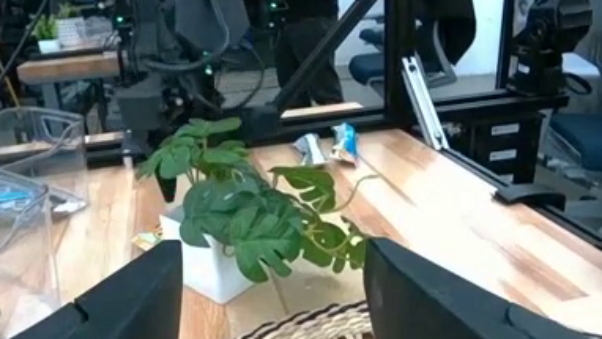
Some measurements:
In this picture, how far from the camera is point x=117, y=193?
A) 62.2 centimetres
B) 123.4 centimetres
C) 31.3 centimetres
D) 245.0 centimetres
A)

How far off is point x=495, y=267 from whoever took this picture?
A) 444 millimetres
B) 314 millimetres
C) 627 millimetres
A)

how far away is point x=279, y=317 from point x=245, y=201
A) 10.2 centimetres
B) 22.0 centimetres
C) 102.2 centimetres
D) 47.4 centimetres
A)

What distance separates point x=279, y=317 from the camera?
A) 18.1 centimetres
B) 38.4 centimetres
B)

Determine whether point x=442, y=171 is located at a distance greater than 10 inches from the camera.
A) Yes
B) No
A)

